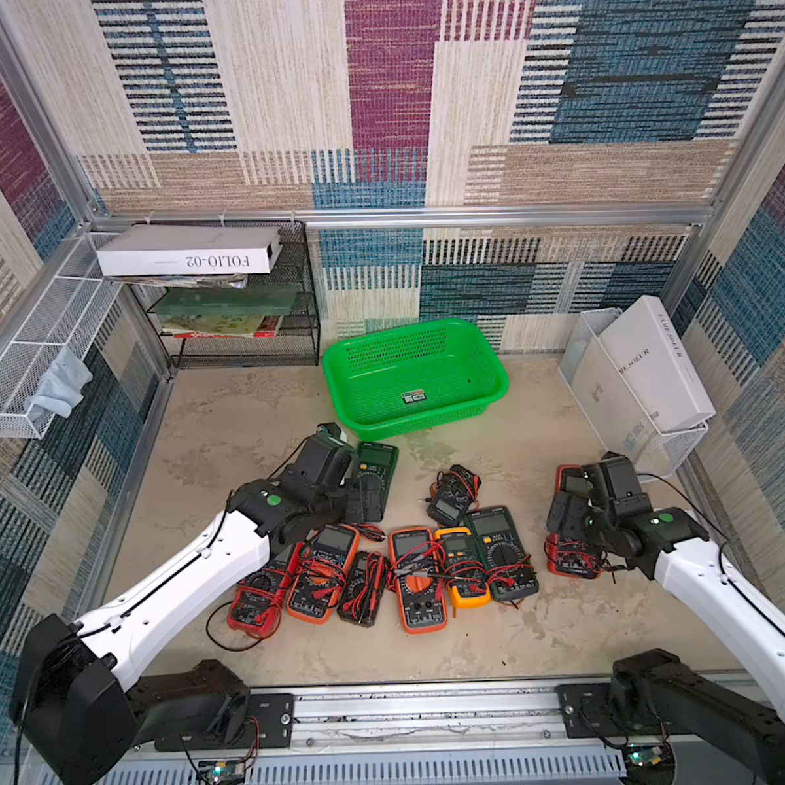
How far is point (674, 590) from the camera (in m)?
0.549
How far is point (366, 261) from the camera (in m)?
1.067
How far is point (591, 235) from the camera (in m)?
1.024
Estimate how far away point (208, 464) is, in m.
1.053
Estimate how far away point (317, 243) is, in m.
1.021
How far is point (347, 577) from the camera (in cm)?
86.0
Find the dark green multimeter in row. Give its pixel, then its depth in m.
(511, 574), 0.862 m
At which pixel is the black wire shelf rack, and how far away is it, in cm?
(301, 336), 103.6 cm
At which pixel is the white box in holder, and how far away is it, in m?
(647, 352), 0.957 m
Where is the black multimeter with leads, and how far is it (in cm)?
(363, 590), 83.3 cm
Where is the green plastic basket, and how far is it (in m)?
(389, 383), 1.182 m
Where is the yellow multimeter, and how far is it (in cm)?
(468, 580), 84.3 cm
